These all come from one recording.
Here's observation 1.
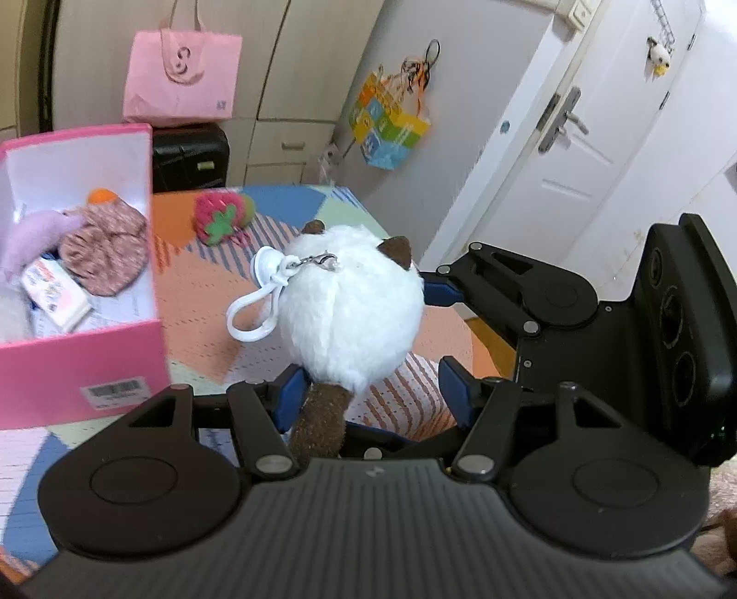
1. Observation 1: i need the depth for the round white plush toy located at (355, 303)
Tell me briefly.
14 centimetres or so.
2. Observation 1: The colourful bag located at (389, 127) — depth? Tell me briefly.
About 88 centimetres.
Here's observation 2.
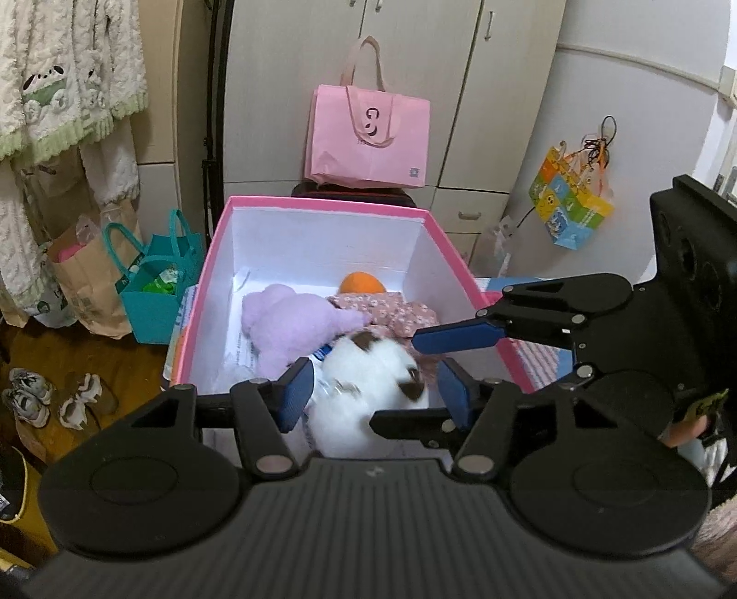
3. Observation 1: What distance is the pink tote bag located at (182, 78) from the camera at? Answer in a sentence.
It's roughly 68 centimetres from the lens.
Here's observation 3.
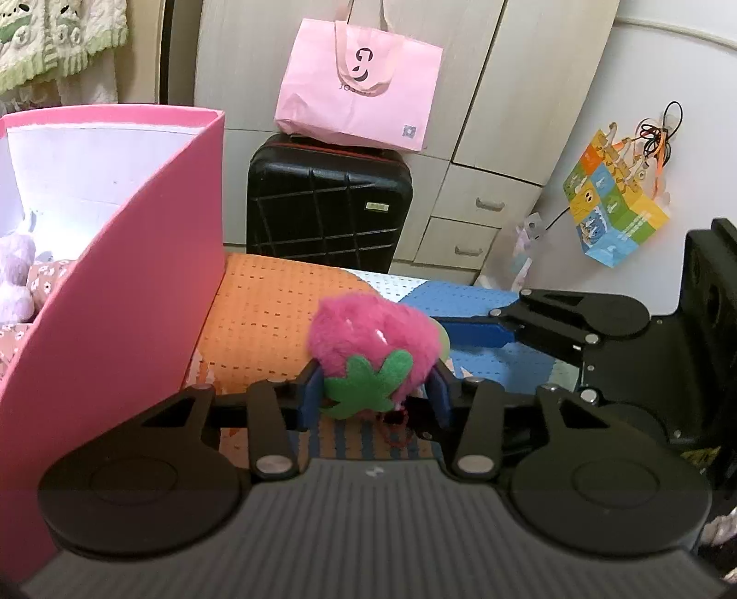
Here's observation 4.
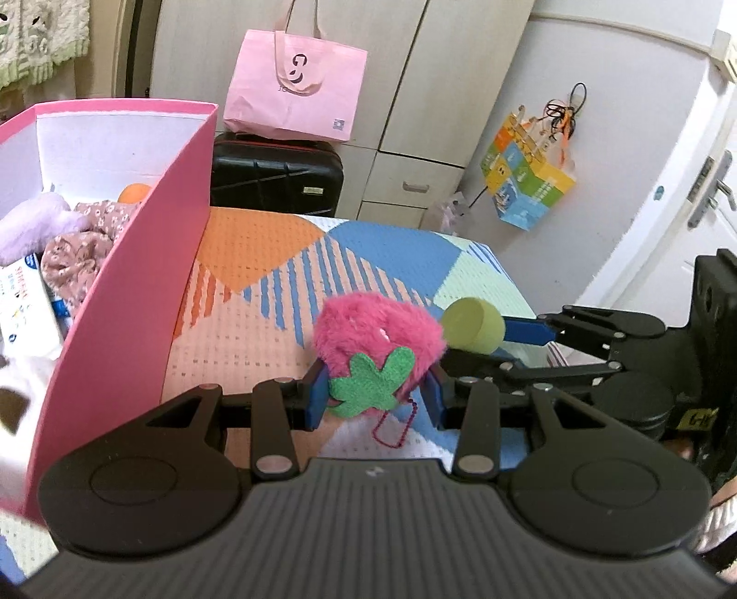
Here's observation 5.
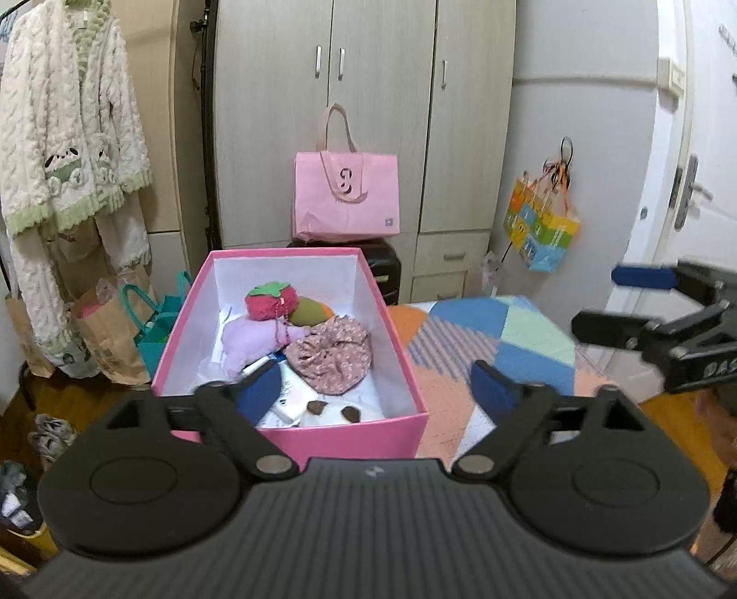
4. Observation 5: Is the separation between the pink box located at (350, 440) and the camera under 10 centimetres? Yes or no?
No.
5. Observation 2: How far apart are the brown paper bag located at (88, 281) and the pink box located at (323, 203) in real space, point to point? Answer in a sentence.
They're about 79 centimetres apart.
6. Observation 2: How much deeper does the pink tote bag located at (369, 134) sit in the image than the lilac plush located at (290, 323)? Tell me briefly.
57 centimetres, approximately.
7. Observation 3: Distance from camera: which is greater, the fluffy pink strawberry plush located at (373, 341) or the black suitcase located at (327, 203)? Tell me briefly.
The black suitcase.
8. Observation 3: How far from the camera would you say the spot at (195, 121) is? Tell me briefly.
Close to 14 centimetres.
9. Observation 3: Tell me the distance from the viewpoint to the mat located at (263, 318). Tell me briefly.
20 centimetres or so.
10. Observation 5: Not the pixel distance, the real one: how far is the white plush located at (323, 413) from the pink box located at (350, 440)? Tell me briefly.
Looks like 6 centimetres.
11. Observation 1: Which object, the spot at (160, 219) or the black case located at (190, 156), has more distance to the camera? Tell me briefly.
the black case located at (190, 156)
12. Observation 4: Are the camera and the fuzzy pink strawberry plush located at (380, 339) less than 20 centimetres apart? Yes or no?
Yes.
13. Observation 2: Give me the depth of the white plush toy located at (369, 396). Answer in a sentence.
Its depth is about 19 centimetres.
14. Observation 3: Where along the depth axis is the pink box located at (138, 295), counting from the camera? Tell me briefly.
10 centimetres.
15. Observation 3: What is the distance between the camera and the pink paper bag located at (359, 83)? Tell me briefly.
About 62 centimetres.
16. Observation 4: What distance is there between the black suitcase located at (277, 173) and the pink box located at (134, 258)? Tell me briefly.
Straight line: 69 centimetres.
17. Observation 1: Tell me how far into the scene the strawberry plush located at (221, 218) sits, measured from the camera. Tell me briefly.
Around 35 centimetres.
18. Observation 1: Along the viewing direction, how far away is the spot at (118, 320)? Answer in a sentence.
The camera is 25 centimetres from the spot at (118, 320).
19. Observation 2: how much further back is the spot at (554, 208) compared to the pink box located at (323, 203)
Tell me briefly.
59 centimetres behind.
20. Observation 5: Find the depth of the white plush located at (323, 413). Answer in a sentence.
The camera is 27 centimetres from the white plush located at (323, 413).
